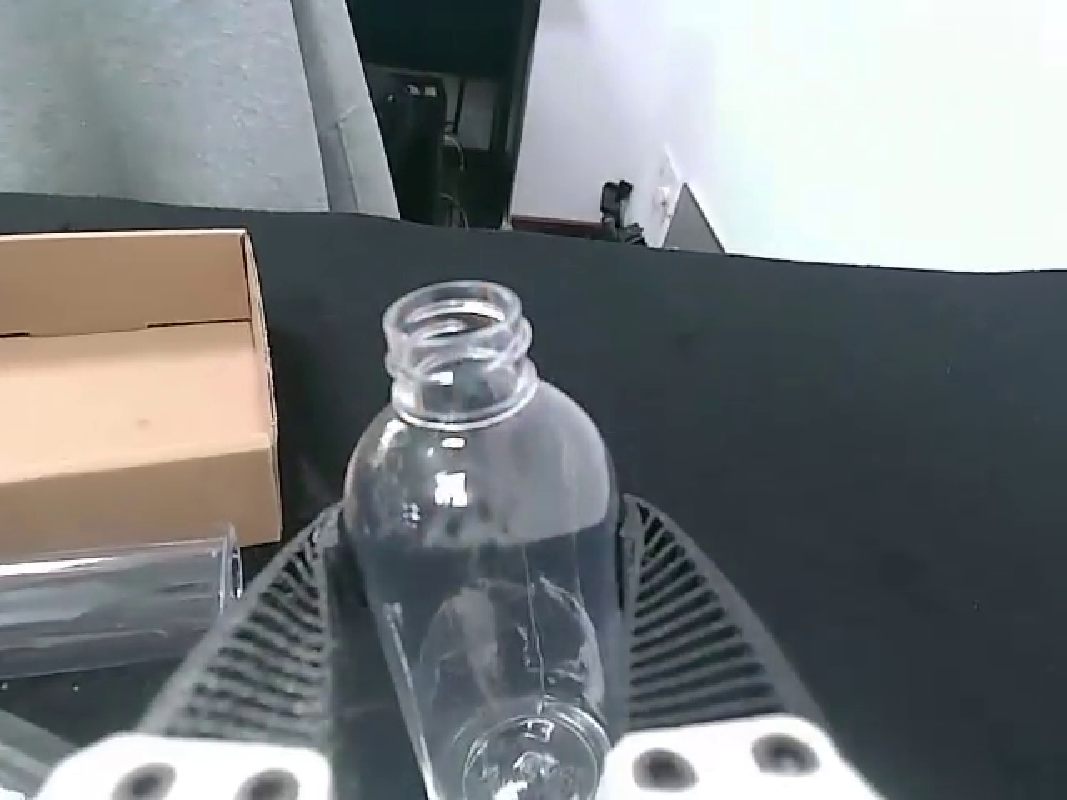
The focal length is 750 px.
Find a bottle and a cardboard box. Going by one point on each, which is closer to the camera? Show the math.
Bottle: pixel (479, 504), depth: about 10.9 cm
Cardboard box: pixel (139, 432), depth: about 32.1 cm
Depths: 10.9 < 32.1
Closer to the camera: bottle
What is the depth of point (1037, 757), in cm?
25.2
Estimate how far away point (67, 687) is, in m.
0.237
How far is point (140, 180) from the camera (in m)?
0.604
